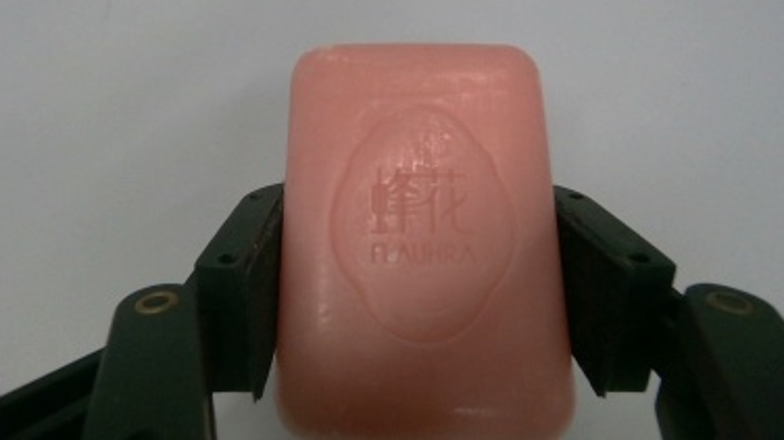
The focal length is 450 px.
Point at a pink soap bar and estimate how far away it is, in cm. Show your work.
Pixel: (422, 338)
Edges: (284, 242), (555, 242)
Size in pixels = 555 - 284 = 271 px
Real size ~ 4.9 cm
Distance from the camera = focal length * real size / size in pixels = 450 * 4.9 / 271 = 8.1 cm
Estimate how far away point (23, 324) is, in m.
0.119
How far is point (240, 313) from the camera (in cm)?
6.9
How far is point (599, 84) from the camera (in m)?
0.136
